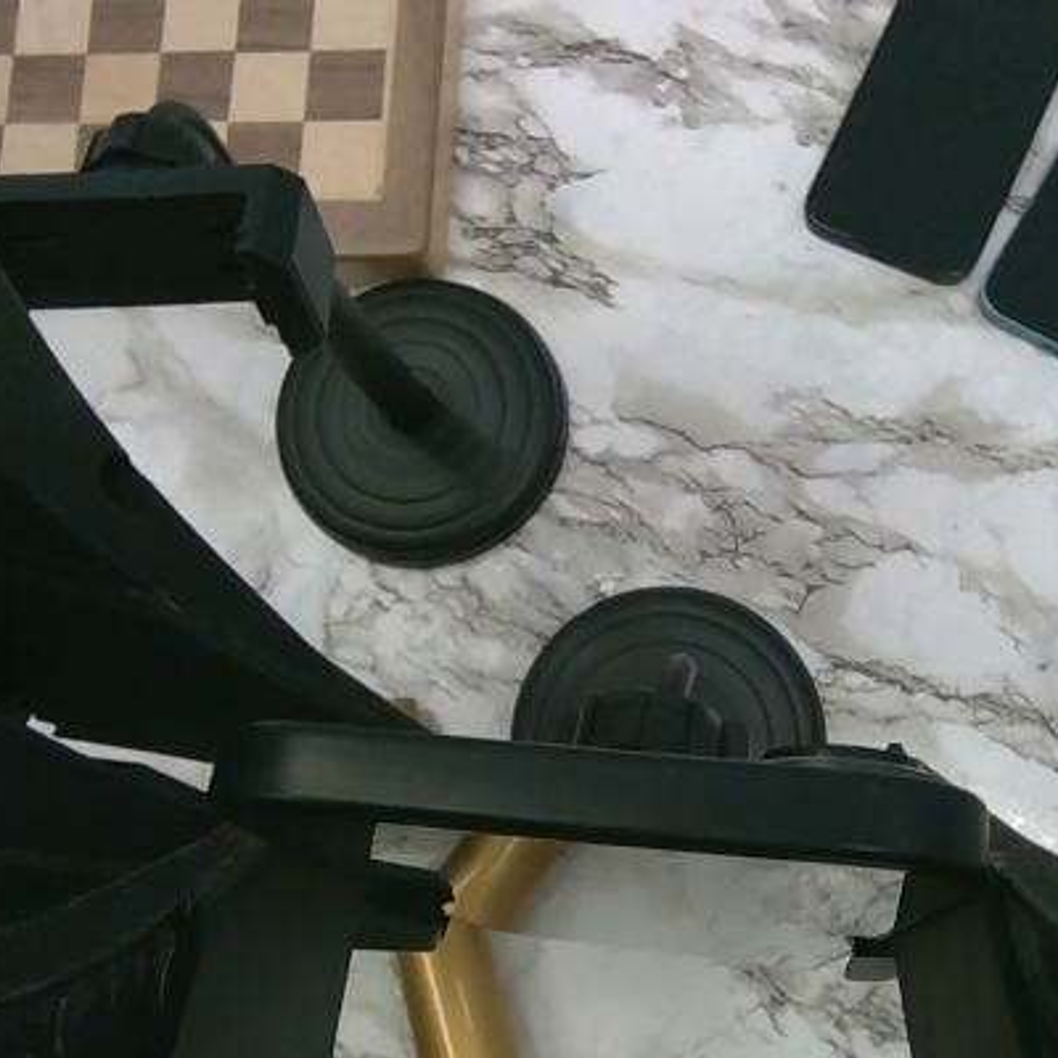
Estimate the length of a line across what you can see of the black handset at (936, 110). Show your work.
Physical size: about 7.1 cm
Edges: (862, 77), (1026, 150)
Size in the image = sqrt((1026 - 862)^2 + (150 - 77)^2) = 180 px
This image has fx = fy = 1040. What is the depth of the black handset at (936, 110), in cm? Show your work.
Depth = focal length * physical size / size in the image = 1040 * 7.1 / 180 = 41.0 cm
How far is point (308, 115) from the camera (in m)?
0.40
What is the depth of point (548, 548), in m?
0.40
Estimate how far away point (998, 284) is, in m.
0.39
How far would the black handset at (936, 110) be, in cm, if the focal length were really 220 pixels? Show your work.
Depth = focal length * physical size / size in the image = 220 * 7.1 / 180 = 8.7 cm
